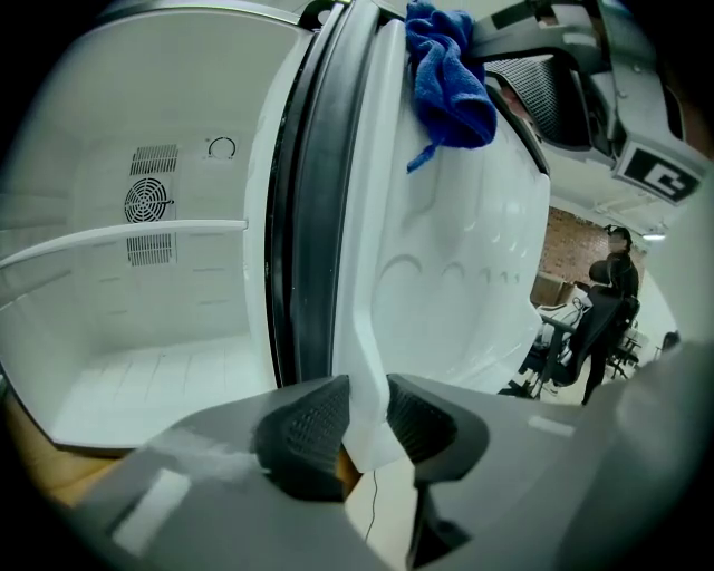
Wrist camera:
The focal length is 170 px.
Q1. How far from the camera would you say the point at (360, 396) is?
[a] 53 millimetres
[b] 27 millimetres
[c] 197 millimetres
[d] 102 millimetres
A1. d

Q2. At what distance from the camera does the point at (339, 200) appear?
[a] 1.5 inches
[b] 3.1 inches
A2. b

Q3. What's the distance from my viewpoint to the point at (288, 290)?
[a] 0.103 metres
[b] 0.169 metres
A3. a

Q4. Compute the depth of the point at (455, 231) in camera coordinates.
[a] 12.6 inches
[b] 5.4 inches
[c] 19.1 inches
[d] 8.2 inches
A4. b

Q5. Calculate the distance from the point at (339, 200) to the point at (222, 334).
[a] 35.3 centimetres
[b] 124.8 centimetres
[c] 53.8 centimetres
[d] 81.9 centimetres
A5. a

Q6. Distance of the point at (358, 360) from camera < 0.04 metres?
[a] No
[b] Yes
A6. a

